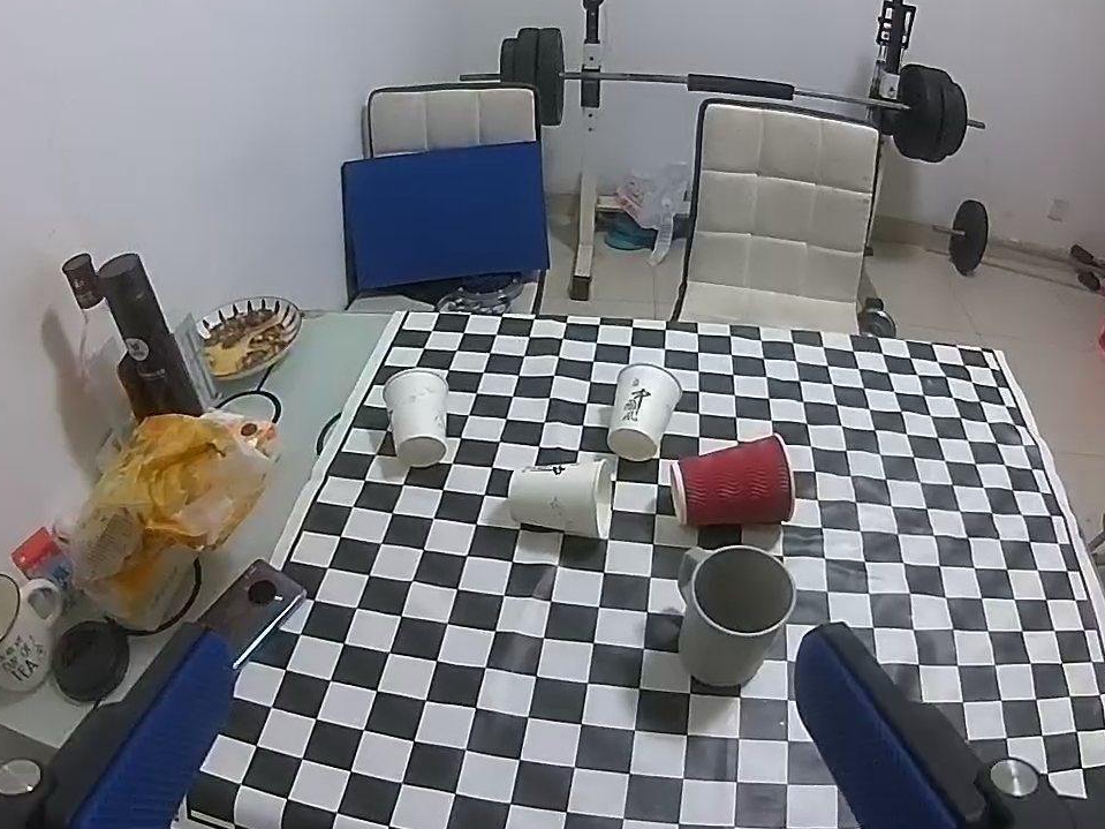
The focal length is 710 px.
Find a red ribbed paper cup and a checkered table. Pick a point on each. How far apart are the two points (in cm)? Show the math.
Red ribbed paper cup: pixel (732, 480), depth ≈ 64.8 cm
Checkered table: pixel (505, 748), depth ≈ 53.6 cm
Offset across the image ≈ 29.9 cm
Depth offset = 64.8 - 53.6 = 11.2 cm
Straight-line distance = sqrt(offset across the image^2 + depth offset^2) = sqrt(29.9^2 + 11.2^2) = 31.9 cm
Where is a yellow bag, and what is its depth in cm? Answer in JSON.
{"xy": [169, 500], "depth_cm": 54.2}
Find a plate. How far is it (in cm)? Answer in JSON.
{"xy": [248, 336], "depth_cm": 94.7}
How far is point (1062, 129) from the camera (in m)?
2.024
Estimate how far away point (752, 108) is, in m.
1.317
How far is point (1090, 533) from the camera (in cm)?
144.3
